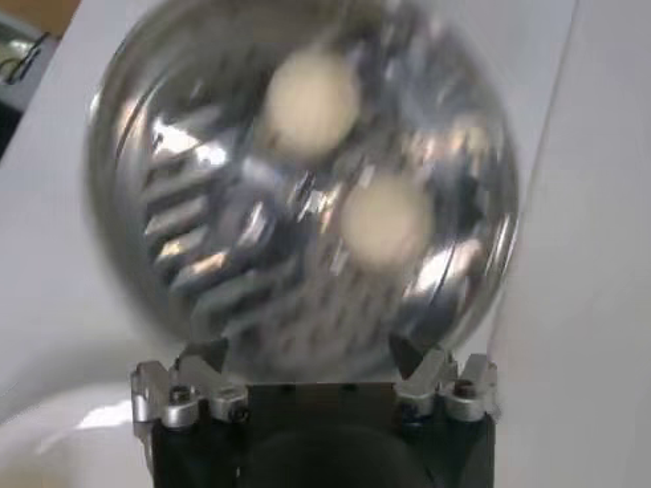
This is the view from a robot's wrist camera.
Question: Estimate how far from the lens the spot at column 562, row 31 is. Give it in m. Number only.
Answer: 0.648

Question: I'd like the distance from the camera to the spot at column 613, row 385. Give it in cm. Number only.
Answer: 54.7

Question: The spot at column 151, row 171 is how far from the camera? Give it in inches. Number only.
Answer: 12.9

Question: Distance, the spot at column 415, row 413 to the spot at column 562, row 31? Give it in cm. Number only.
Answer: 69.0

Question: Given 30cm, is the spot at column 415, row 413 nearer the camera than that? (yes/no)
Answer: yes

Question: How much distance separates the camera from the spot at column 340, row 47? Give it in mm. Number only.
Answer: 350

